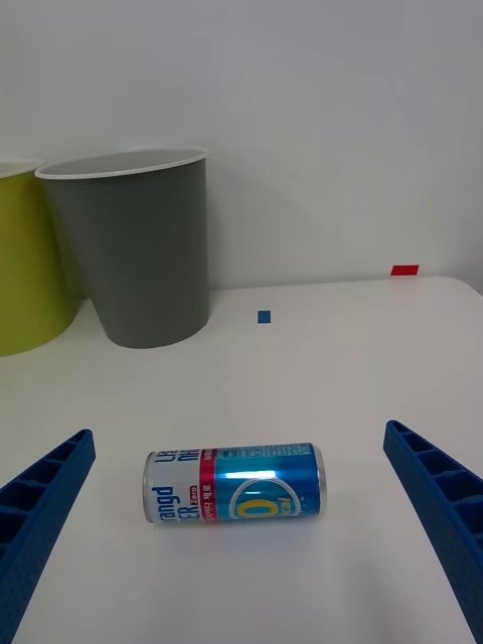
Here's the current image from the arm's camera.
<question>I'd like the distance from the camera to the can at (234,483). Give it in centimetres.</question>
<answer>28.6 centimetres.</answer>
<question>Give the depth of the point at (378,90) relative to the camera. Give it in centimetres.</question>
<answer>53.0 centimetres.</answer>
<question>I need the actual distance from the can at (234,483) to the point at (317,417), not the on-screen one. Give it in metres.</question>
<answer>0.140 metres.</answer>
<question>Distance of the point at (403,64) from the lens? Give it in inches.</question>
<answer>20.3 inches.</answer>
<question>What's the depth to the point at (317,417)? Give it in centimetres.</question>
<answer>39.7 centimetres.</answer>
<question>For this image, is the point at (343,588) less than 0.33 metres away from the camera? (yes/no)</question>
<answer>Yes.</answer>
